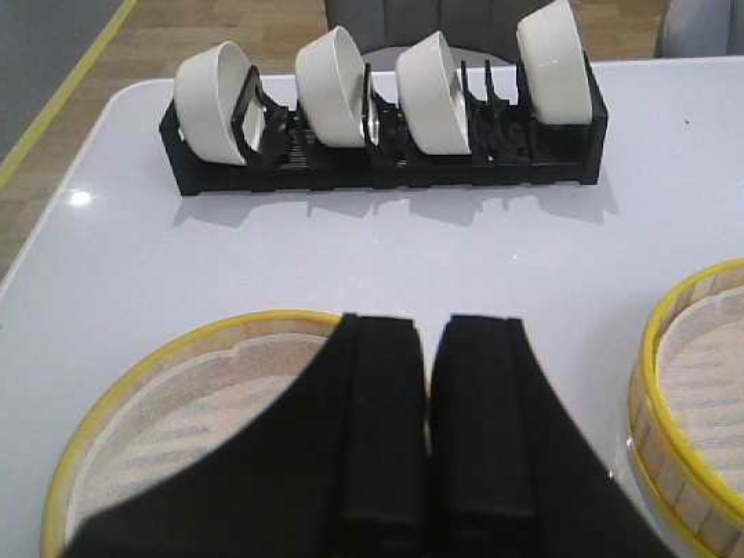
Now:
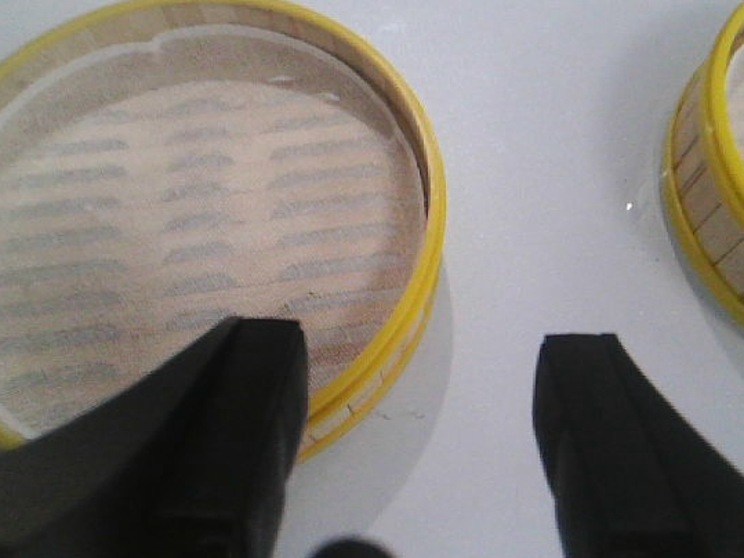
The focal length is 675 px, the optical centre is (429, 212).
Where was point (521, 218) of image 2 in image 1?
hidden
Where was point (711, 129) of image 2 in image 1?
[648, 396]
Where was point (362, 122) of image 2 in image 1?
hidden
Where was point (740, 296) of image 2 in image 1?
[696, 534]
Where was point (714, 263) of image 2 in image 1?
[672, 507]
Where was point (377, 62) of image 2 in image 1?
hidden
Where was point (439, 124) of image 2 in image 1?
hidden
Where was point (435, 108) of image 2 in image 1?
hidden
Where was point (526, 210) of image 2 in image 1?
hidden
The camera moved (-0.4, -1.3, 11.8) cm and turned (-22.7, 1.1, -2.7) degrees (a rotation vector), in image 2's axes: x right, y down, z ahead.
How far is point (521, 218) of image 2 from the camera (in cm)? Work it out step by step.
Match in image 1: hidden, so can't triangulate
Depth by eye ≈ 34.7 cm
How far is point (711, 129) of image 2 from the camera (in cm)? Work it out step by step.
Match in image 1: (648, 396)
Lens distortion: small
With the camera's turn undone = (648, 396) rotated by (22.7, -1.1, 2.7) degrees = (625, 133)
Disparity in x = 625 − 711 = -86 px
Pixels from centre = 625 − 429 = 196 px
Depth = (focal length × move right − pixels from centre × move ahead) ÷ disparity = (675 × (-0.4) − 196 × 11.8) ÷ (-86) = (-270 − 2312.8) ÷ (-86) = -2582.8 ÷ (-86) = 30.0 cm
